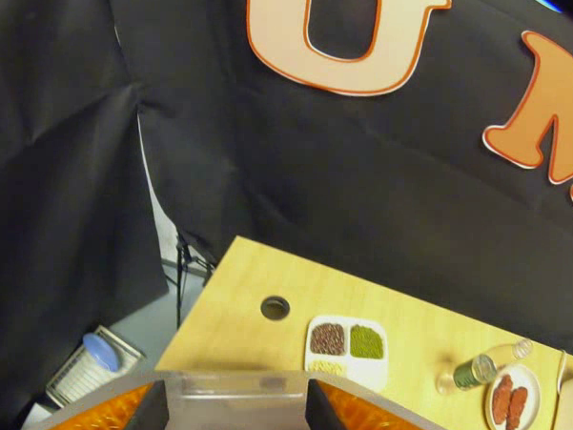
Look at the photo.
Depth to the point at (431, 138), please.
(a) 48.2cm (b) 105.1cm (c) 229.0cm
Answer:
a
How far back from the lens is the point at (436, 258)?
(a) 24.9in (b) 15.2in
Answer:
a
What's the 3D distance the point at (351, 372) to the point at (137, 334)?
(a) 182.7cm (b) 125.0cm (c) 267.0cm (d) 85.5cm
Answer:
b
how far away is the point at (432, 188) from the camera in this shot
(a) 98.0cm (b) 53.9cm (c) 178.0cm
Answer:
b
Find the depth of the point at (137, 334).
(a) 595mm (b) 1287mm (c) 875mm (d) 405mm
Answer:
b
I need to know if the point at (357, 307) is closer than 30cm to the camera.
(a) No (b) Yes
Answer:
a
